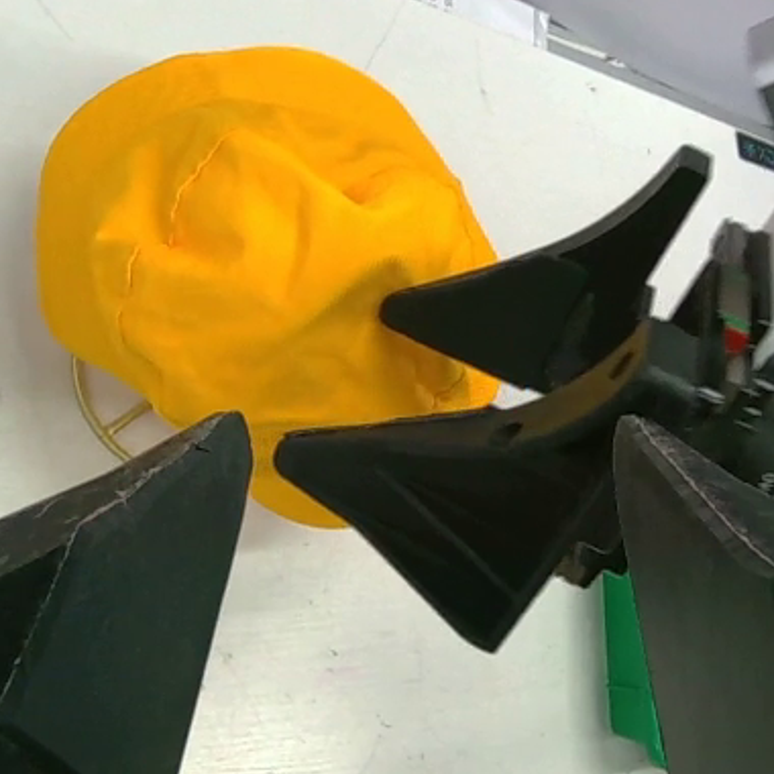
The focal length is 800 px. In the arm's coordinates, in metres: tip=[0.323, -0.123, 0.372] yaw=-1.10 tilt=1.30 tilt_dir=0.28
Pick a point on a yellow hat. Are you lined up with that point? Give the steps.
Yellow hat: pixel (239, 202)
Going straight down, the gripper lands at: (74, 564)
Gap right in the image ≈ -0.005 m, ignoring height (the point only appears right of the landing spot because of the viewpoint)
Gap up in the image ≈ 0.106 m
Image right, in the arm's axes = (cos(yaw), sin(yaw)) = (cos(-1.10), sin(-1.10)) = (0.454, -0.891)
Image up, in the arm's axes = (-sin(yaw), cos(yaw)) = (0.891, 0.454)
Move = gap right × image right + gap up × image up = -0.005 × (0.454, -0.891) + 0.106 × (0.891, 0.454) = (0.092, 0.053) m
Target = tip + move = (0.323, -0.123) + (0.092, 0.053) = (0.415, -0.070) m
Length of the move = √(0.092² + 0.053²) = 0.106 m
Lined up (within 0.02 m)? 0.106 ≥ 0.02, so no
